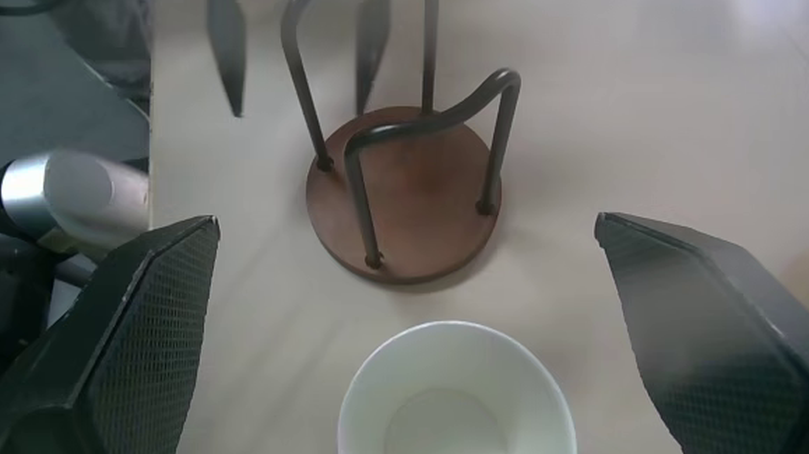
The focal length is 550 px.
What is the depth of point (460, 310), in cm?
26.7
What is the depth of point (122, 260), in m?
0.076
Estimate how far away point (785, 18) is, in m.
0.339
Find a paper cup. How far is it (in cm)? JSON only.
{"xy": [457, 429], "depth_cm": 24.3}
